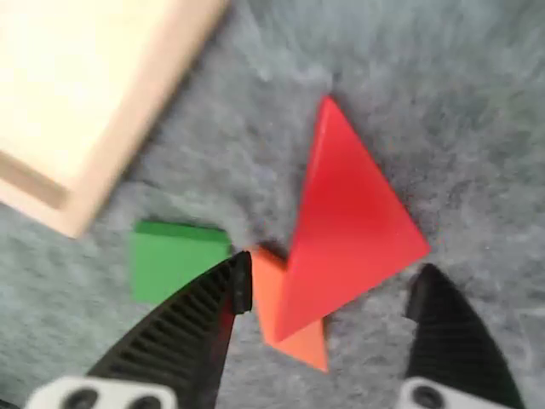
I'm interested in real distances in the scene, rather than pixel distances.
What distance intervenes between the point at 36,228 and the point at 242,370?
0.113 meters

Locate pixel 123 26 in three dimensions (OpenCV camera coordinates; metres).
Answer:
(-0.045, -0.050, 0.109)

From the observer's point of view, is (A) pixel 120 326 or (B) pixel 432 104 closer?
(B) pixel 432 104

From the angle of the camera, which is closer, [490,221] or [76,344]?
[490,221]

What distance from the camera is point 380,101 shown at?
0.114m

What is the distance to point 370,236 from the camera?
5.09 inches

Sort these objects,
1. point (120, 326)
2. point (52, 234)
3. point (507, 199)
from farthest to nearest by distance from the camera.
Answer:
1. point (120, 326)
2. point (52, 234)
3. point (507, 199)

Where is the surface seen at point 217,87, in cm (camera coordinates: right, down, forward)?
(-1.9, -3.6, 11.7)

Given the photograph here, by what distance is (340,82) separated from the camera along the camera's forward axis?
0.369ft

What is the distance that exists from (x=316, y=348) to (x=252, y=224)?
6.1 centimetres

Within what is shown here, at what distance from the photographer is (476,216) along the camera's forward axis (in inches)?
5.18

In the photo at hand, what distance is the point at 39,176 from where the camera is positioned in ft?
0.443

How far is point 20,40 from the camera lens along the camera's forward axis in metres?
0.113

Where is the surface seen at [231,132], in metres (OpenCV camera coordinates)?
(-0.016, -0.023, 0.124)

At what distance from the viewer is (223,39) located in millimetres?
110

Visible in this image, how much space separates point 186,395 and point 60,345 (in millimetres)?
153

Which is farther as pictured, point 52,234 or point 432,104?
point 52,234

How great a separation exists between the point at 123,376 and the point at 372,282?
8.9cm

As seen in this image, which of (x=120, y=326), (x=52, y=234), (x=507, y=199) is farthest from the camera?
(x=120, y=326)

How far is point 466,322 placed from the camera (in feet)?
0.307

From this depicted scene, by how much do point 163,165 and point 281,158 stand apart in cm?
4.1

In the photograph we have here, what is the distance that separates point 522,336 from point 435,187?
0.083m

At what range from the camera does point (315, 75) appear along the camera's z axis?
112 mm
